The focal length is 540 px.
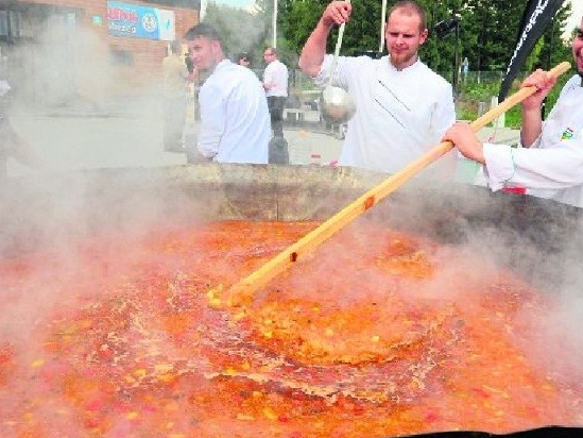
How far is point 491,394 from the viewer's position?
1633 mm

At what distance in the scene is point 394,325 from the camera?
2.03 m

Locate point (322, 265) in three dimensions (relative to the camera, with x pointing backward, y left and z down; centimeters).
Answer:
(-258, -15, 22)

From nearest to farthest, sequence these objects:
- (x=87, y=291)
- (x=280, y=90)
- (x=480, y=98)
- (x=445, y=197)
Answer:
(x=87, y=291), (x=445, y=197), (x=280, y=90), (x=480, y=98)

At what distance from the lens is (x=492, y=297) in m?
2.30

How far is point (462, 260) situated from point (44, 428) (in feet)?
6.56

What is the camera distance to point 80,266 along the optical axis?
2477mm

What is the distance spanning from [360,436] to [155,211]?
2052 millimetres

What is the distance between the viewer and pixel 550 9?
4442 mm

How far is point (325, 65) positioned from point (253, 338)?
231 centimetres

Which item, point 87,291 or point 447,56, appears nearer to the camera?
point 87,291

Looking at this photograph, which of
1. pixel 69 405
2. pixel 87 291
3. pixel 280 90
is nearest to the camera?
pixel 69 405

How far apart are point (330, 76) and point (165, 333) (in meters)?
2.39

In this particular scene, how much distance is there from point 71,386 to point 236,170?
5.88 ft

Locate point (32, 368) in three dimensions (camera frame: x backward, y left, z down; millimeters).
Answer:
(-1667, 816, 470)

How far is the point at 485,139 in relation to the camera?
10.3 metres

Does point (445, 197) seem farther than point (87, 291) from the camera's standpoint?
Yes

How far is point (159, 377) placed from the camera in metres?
1.63

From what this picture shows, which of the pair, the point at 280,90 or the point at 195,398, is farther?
the point at 280,90

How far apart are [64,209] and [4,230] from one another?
1.08 ft

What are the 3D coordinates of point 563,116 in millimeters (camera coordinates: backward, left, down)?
(-2687, -1343, -507)

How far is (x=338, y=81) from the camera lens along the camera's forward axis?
3837 millimetres

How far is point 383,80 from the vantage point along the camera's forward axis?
349 cm
